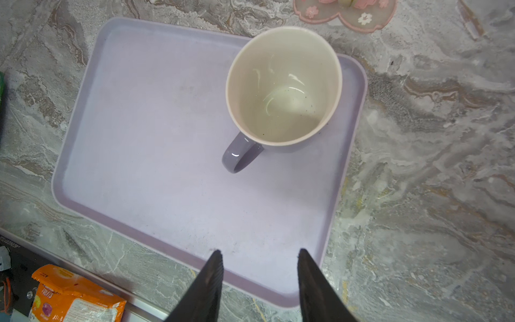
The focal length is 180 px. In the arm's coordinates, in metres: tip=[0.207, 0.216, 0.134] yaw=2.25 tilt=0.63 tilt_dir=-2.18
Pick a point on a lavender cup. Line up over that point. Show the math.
Lavender cup: pixel (281, 86)
Where the gripper would land: (277, 217)
Error right in the picture ≈ 0.008 m
Error up in the picture ≈ 0.141 m
Picture right, in the arm's axes = (cos(yaw), sin(yaw)) = (cos(2.25), sin(2.25)) = (-0.628, 0.778)
Picture up, in the arm's axes = (-sin(yaw), cos(yaw)) = (-0.778, -0.628)
Move = error right * picture right + error up * picture up = 0.008 * (-0.628, 0.778) + 0.141 * (-0.778, -0.628) = (-0.115, -0.082) m
Target = tip + move = (0.207, 0.216) + (-0.115, -0.082) = (0.092, 0.134) m
Distance to move = sqrt((-0.115)^2 + (-0.082)^2) = 0.141 m
Lined up to begin with (within 0.02 m)? 0.141 >= 0.02, so no
